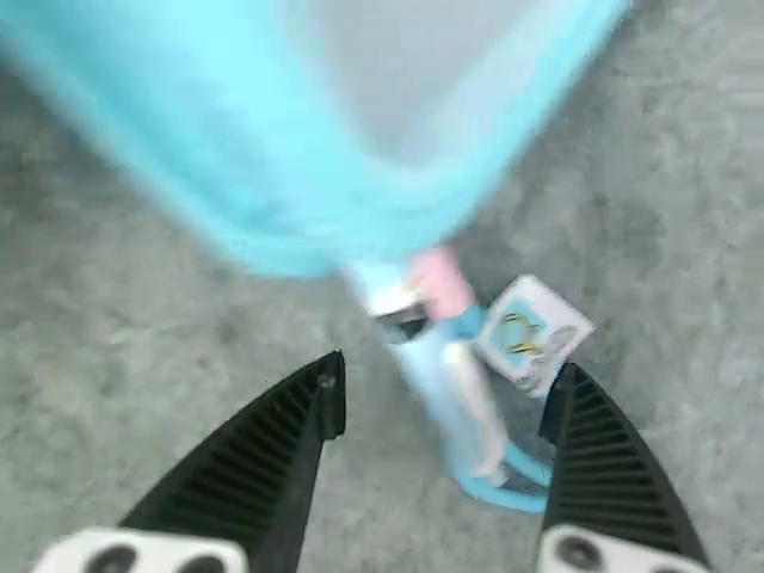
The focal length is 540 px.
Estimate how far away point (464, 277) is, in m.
0.167
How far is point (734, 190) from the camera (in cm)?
18.1
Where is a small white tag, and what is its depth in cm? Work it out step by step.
Location: (531, 331)
Edges: (501, 373), (559, 296)
Size in the image = √((559 - 501)² + (373 - 296)²) = 96 px
Physical size ≈ 3.0 cm
Depth = focal length × physical size / size in the image = 540 × 3.0 / 96 = 16.9 cm
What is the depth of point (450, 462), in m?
0.177
